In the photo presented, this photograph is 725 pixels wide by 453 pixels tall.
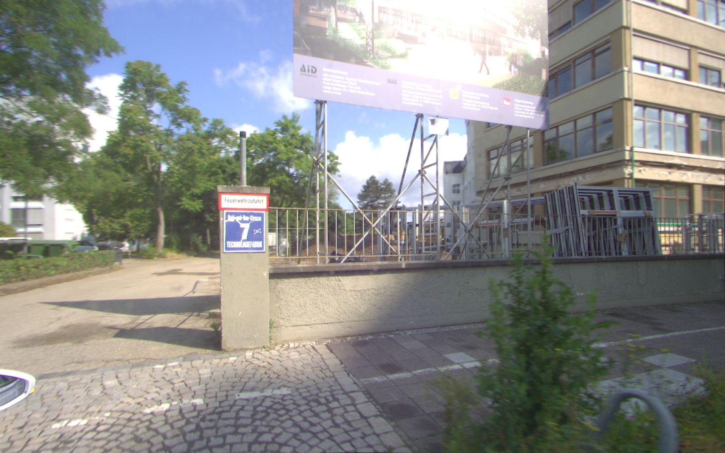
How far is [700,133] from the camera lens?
74.9ft

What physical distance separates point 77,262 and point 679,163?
3184 centimetres

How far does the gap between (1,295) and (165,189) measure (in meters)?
23.8

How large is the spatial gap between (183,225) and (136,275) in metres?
24.2

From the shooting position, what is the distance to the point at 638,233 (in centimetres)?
948

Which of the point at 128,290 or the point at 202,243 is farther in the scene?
the point at 202,243

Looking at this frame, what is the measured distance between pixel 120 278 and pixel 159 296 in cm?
647

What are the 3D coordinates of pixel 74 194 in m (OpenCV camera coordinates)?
(-11.59, -1.49, 14.87)

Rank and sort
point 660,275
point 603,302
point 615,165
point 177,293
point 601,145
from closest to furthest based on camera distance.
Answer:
1. point 603,302
2. point 660,275
3. point 177,293
4. point 615,165
5. point 601,145

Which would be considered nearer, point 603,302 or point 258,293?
point 258,293

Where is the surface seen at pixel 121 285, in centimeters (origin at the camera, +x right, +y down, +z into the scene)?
(-813, 168, 1246)

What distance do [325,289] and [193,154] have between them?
26374 millimetres

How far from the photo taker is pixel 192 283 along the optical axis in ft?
45.1

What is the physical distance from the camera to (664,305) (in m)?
7.59

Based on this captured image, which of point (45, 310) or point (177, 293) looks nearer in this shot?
point (45, 310)

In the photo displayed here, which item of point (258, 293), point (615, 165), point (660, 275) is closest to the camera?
point (258, 293)

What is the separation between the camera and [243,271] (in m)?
4.78

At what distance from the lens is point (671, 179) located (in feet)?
70.3

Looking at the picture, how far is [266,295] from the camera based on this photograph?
500 centimetres

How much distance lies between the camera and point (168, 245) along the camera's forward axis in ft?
104

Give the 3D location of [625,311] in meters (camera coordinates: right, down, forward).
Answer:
(5.09, 1.45, 7.19)

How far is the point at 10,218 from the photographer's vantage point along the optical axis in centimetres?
4948

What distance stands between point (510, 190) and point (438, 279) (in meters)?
25.2
